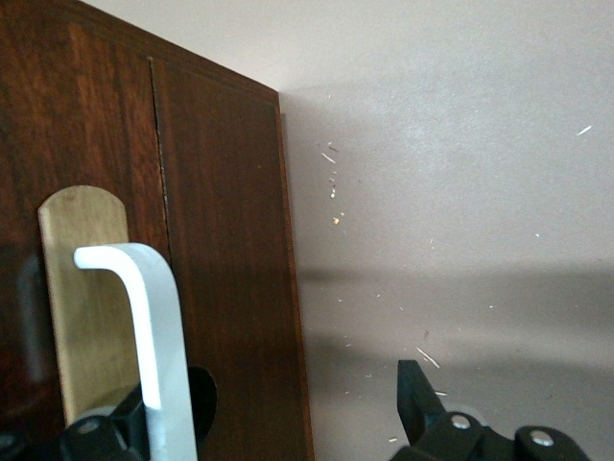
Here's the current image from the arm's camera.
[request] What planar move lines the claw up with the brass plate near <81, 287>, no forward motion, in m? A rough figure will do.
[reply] left by 0.07 m, up by 0.05 m
